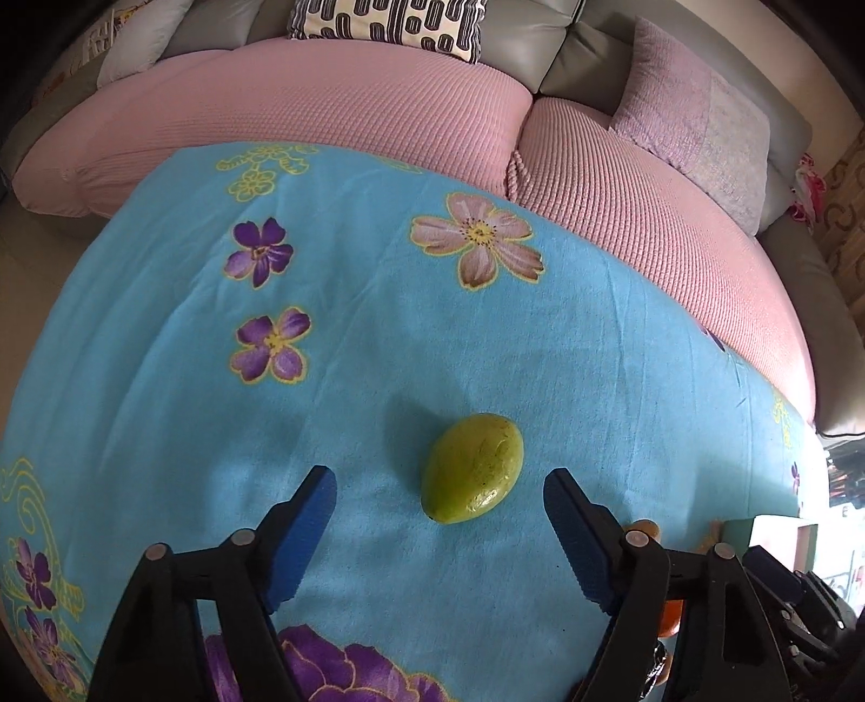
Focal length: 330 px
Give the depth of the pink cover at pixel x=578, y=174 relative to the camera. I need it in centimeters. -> 29.6 cm
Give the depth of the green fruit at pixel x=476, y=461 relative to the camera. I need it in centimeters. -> 12.7 cm
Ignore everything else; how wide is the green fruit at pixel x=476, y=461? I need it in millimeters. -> 38 mm
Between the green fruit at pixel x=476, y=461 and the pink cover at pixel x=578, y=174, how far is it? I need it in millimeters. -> 345 mm
